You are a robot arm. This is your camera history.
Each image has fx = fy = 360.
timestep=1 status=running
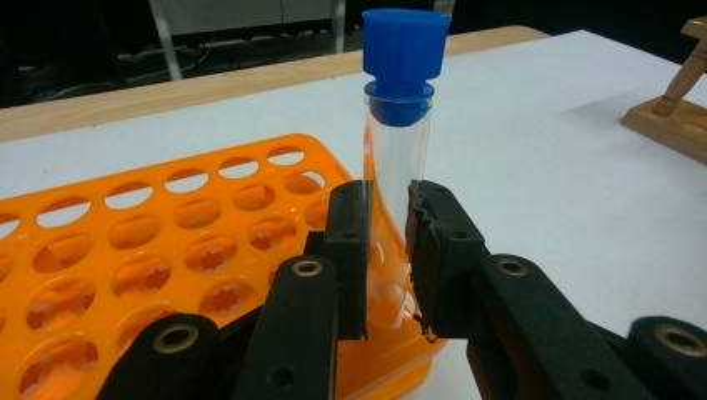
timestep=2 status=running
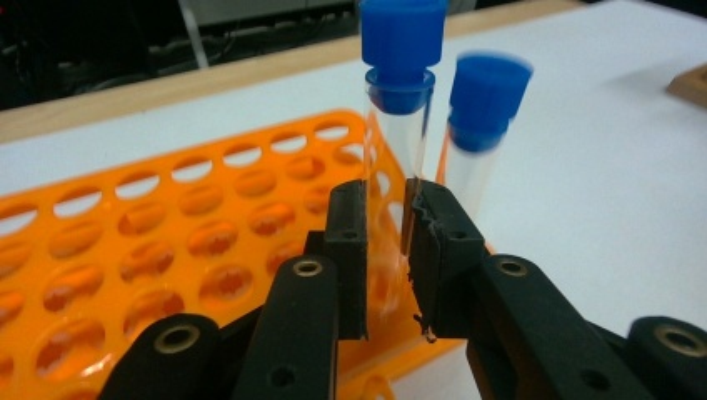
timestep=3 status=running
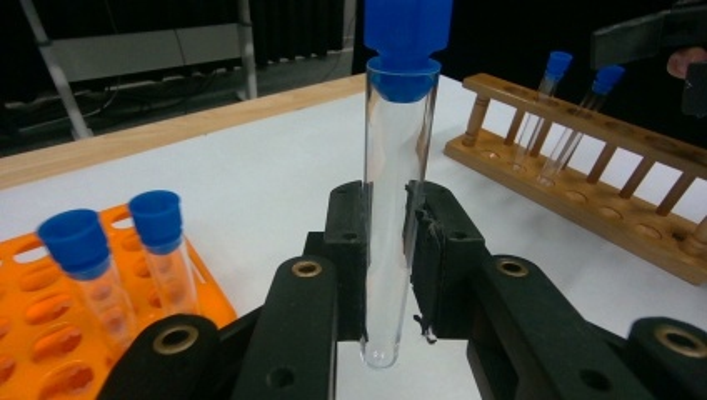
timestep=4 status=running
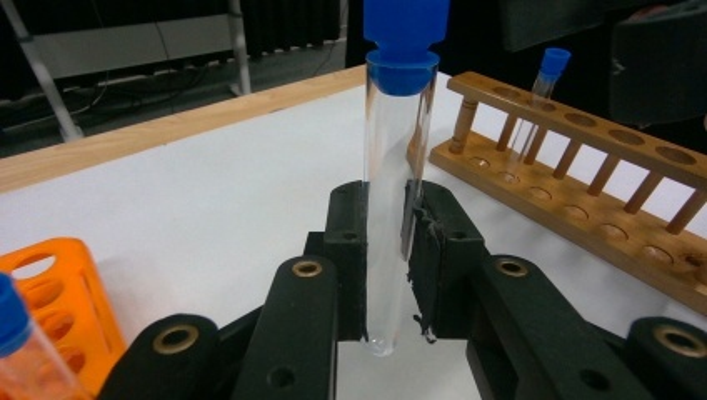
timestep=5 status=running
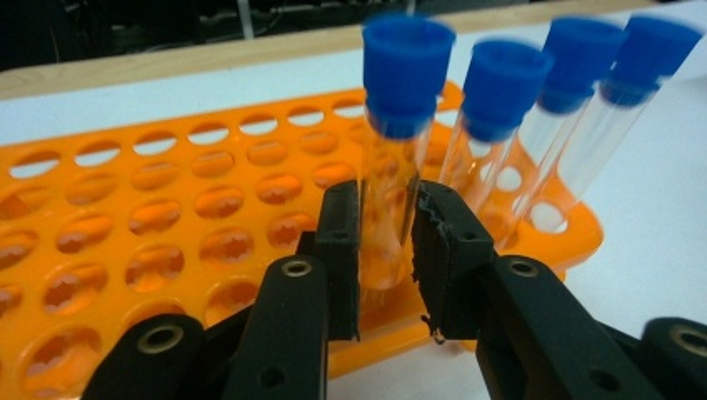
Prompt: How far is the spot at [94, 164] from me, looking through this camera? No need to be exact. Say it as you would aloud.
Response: One hundred forty-eight millimetres

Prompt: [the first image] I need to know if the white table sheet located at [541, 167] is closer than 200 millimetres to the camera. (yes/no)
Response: No

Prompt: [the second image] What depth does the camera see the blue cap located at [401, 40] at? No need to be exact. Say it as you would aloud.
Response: Fifty-six millimetres

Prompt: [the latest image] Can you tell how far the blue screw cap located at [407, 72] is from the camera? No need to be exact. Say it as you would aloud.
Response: Fifty-four millimetres

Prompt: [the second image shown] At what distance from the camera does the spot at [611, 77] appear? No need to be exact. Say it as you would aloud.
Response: Three hundred twenty-three millimetres

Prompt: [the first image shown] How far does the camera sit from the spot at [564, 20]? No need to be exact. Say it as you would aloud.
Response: One thousand twenty-three millimetres

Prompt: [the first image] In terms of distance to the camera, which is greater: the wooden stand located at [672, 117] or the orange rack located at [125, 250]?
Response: The wooden stand

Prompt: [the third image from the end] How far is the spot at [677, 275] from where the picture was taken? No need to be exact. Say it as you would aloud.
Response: Two hundred eighty-one millimetres

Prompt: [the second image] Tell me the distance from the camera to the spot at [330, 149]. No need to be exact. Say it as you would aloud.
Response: One hundred seventy-one millimetres

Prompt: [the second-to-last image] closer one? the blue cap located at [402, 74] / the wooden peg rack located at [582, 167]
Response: The blue cap

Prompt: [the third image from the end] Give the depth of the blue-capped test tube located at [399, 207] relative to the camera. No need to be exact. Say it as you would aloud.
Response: Seventy-four millimetres

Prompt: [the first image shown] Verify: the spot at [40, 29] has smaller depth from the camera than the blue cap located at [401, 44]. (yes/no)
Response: No

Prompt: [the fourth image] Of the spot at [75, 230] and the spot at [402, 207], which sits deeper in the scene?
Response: The spot at [75, 230]

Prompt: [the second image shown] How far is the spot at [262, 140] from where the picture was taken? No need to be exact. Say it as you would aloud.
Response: One hundred seventy-five millimetres

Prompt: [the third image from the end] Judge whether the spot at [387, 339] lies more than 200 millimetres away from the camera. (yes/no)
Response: No

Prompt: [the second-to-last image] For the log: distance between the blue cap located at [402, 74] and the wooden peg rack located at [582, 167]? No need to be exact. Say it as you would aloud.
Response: Three hundred eighty-five millimetres

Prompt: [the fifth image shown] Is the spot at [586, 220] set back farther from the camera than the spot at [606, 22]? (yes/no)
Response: Yes

